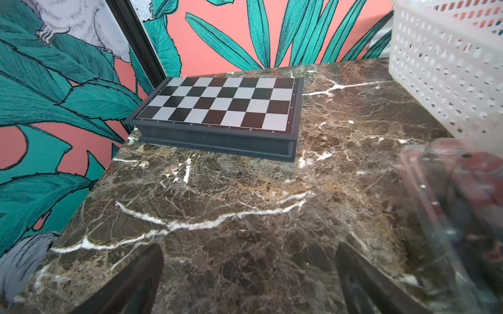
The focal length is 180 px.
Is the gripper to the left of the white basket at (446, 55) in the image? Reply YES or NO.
YES
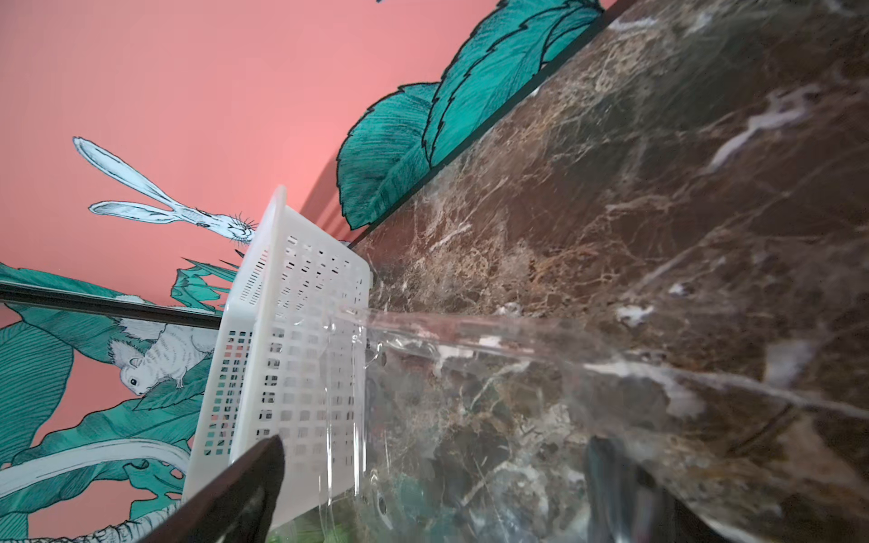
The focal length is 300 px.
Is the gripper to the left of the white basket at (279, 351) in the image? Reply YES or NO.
NO
